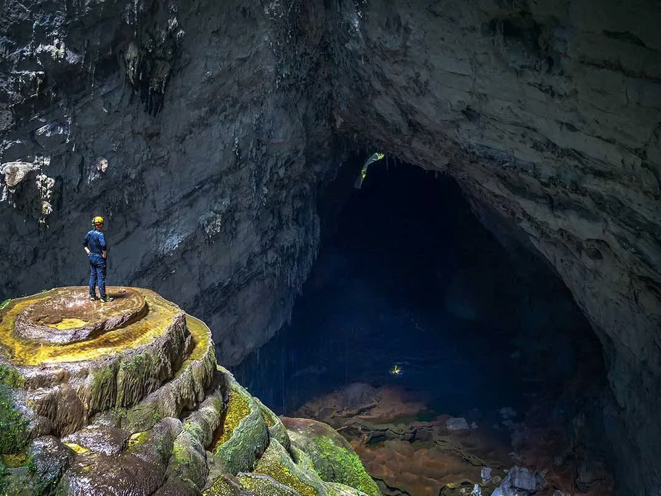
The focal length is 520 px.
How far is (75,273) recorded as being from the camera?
1061cm

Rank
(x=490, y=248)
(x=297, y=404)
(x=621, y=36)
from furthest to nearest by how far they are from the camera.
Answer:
(x=490, y=248)
(x=297, y=404)
(x=621, y=36)

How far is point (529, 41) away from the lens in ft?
31.3

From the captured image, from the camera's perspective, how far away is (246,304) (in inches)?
607

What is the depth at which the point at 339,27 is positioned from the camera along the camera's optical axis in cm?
1250

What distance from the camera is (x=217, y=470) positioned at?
257 inches

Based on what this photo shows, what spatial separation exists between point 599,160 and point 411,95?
4597mm

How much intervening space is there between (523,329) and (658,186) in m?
10.9

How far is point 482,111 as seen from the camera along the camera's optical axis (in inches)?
432

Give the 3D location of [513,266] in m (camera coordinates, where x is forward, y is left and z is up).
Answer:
(18.59, -6.46, -0.67)

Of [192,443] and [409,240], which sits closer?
[192,443]

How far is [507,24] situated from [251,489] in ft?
29.3

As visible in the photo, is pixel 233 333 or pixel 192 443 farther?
pixel 233 333

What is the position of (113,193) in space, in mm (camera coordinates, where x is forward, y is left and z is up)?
(10933, 4562, 1149)

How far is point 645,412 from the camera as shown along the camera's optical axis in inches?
428

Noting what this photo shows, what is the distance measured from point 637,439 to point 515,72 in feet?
26.1

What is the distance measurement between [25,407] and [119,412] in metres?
1.05

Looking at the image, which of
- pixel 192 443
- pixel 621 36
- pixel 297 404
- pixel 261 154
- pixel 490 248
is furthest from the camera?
pixel 490 248

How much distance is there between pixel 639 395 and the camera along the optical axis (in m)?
11.1

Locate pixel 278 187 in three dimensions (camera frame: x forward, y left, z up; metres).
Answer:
(15.12, 1.51, 1.74)

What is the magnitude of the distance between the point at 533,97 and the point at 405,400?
34.6 ft

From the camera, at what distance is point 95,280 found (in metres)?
7.68

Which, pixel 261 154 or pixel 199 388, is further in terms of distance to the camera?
pixel 261 154
